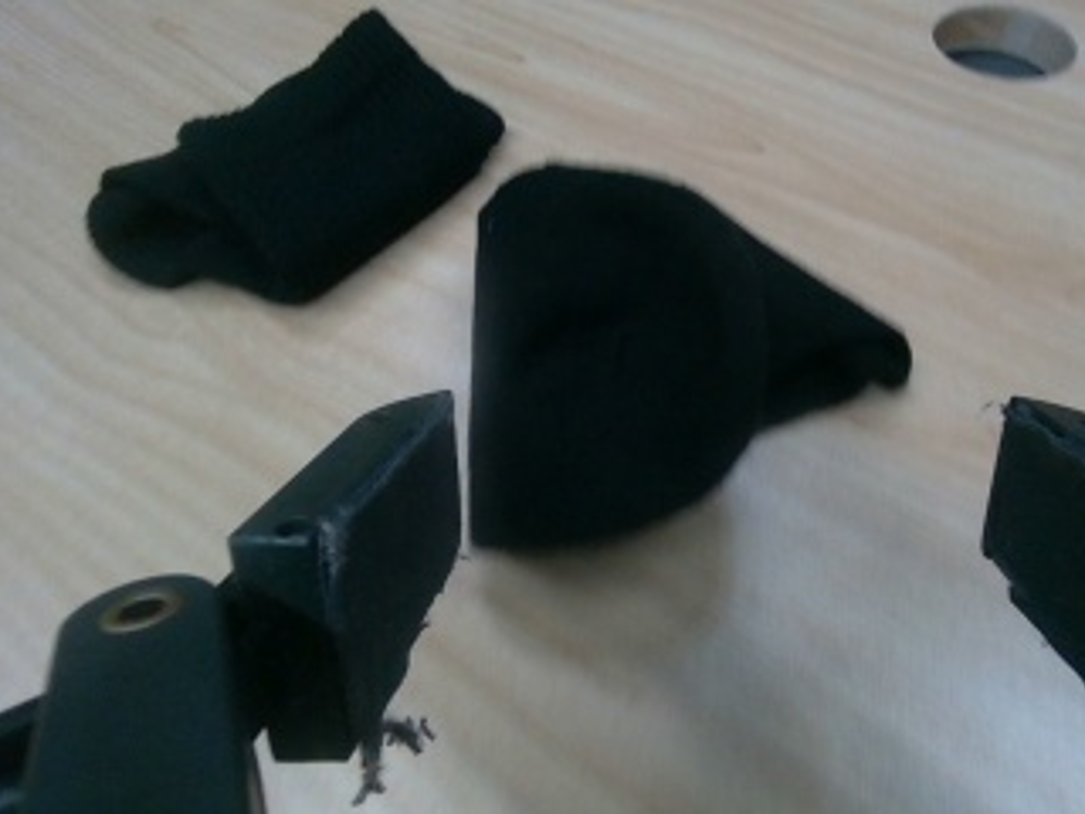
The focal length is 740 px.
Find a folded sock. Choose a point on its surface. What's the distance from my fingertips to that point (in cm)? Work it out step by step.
Where the fingertips would meet: at (708, 449), depth ≈ 11.2 cm
Folded sock: at (300, 181), depth ≈ 19.8 cm
Ahead = object depth − fingertip depth = 19.8 − 11.2 = 8.6 cm
Right of the fingertips ≈ -10.3 cm
Down from the fingertips ≈ -6.7 cm
Straight-line distance = √(ahead² + right² + down²) = √(8.6² + (-10.3)² + (-6.7)²) = 15.0 cm
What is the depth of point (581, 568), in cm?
15.7
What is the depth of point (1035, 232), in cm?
21.1
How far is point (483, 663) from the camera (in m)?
0.146
